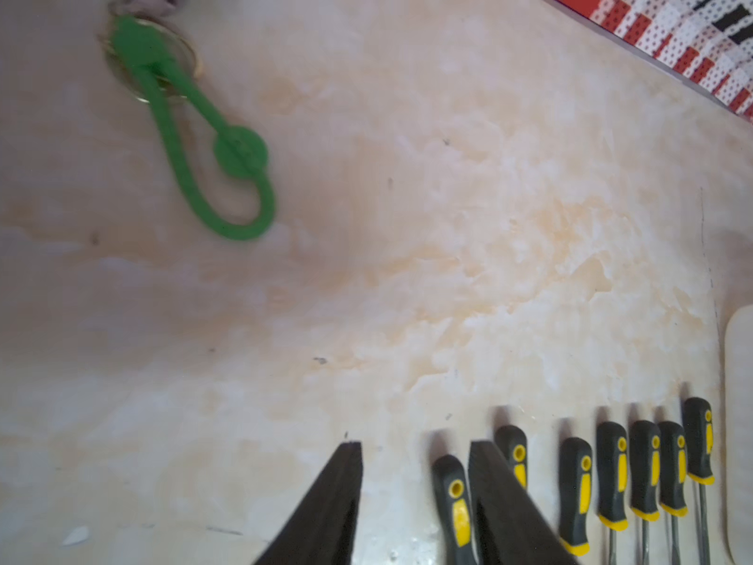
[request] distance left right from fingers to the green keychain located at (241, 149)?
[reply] 7.7 centimeters left
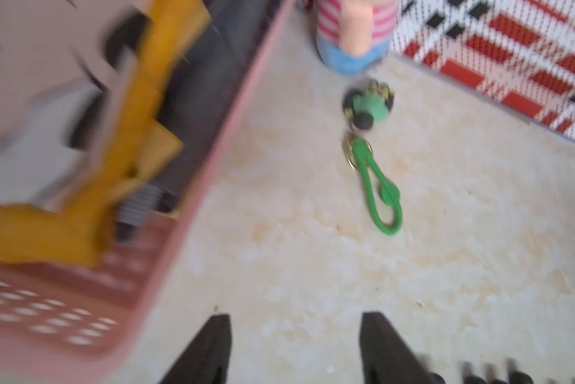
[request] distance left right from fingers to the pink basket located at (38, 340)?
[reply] 10.1 centimeters left
